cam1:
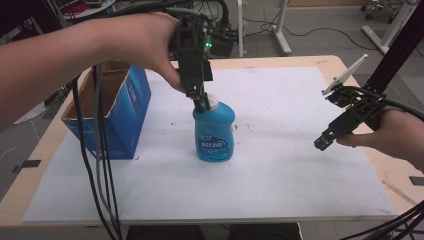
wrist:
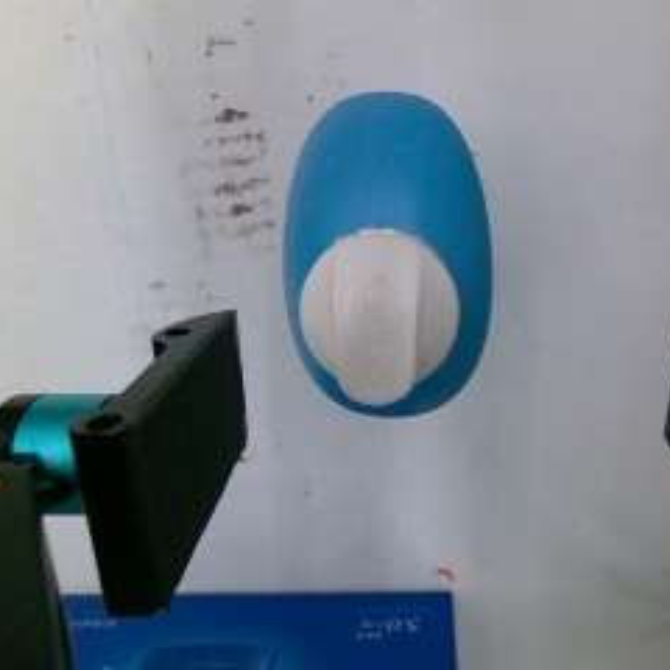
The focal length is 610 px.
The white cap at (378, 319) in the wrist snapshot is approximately 3.1 centimetres in width.
